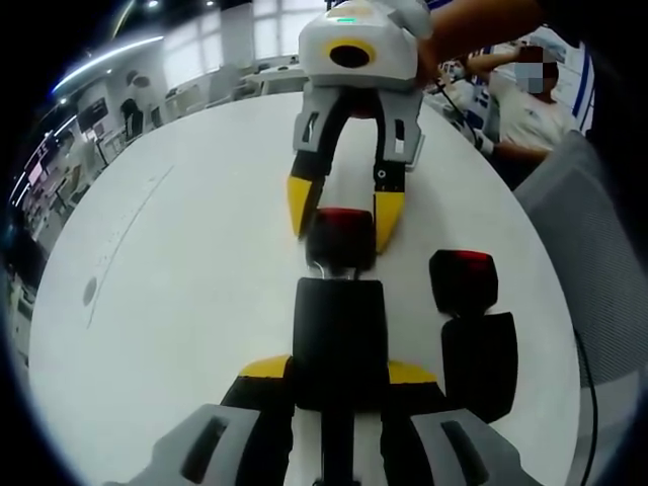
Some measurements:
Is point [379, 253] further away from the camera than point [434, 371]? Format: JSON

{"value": true}

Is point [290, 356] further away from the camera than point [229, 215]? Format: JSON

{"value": false}

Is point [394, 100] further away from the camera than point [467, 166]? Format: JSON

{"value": false}

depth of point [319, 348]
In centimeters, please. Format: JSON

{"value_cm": 10.3}

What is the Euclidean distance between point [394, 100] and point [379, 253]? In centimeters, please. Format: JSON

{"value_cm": 12.7}

